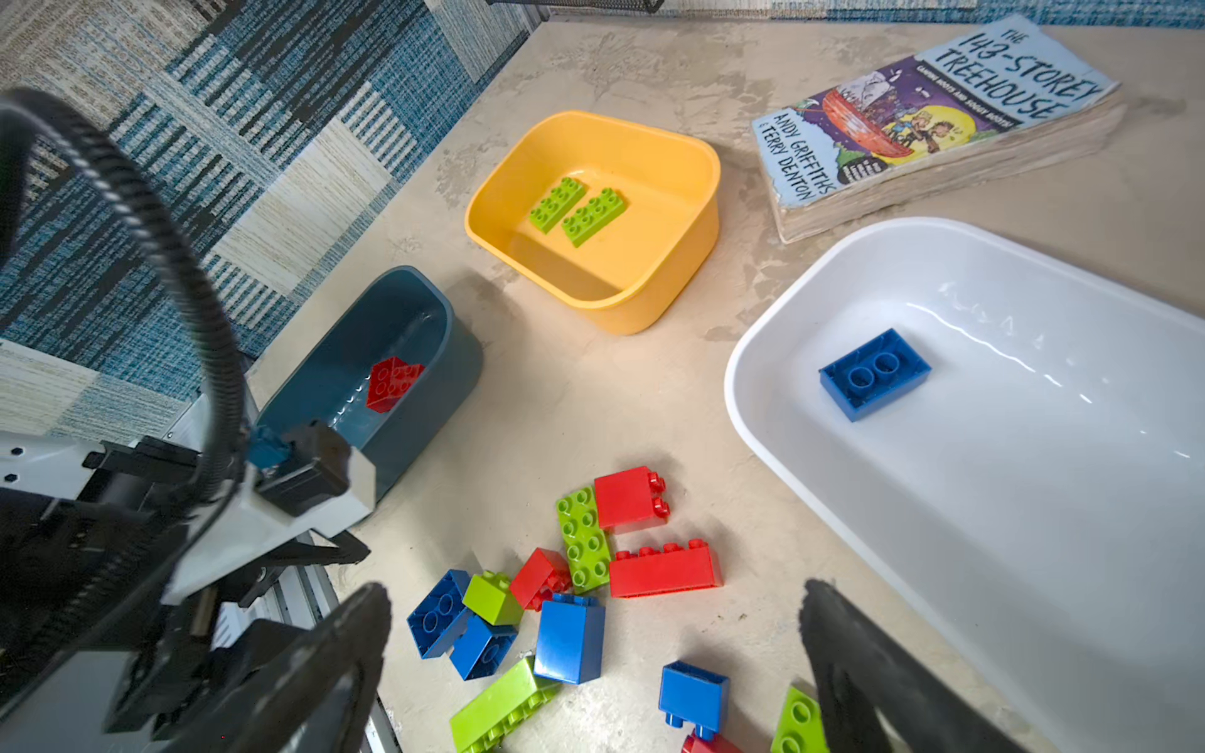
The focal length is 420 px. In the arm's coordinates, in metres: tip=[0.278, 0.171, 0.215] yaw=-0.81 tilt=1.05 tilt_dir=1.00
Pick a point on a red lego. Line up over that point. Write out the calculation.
Red lego: at (671, 571)
Spot straight below the gripper: (727, 633)
Offset right in the image: about -0.024 m
Offset up in the image: about 0.030 m
Image right, in the arm's axes = (cos(yaw), sin(yaw)) = (cos(-0.81), sin(-0.81)) = (0.689, -0.724)
Image up, in the arm's axes = (-sin(yaw), cos(yaw)) = (0.724, 0.689)
Move = offset right * image right + offset up * image up = -0.024 * (0.689, -0.724) + 0.030 * (0.724, 0.689) = (0.005, 0.038) m
Goal = tip + move = (0.278, 0.171) + (0.005, 0.038) = (0.283, 0.209) m
Distance to move = sqrt(0.005^2 + 0.038^2) = 0.038 m
Lined up already (within 0.02 m)? 0.038 >= 0.02, so no
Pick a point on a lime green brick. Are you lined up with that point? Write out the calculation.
Lime green brick: at (587, 553)
Spot straight below the gripper: (727, 633)
Offset right in the image: about -0.089 m
Offset up in the image: about 0.046 m
Image right, in the arm's axes = (cos(yaw), sin(yaw)) = (cos(-0.81), sin(-0.81)) = (0.689, -0.724)
Image up, in the arm's axes = (-sin(yaw), cos(yaw)) = (0.724, 0.689)
Move = offset right * image right + offset up * image up = -0.089 * (0.689, -0.724) + 0.046 * (0.724, 0.689) = (-0.028, 0.096) m
Goal = tip + move = (0.278, 0.171) + (-0.028, 0.096) = (0.250, 0.267) m
Distance to move = sqrt((-0.028)^2 + 0.096^2) = 0.100 m
Lined up (within 0.02 m)? 0.100 >= 0.02, so no
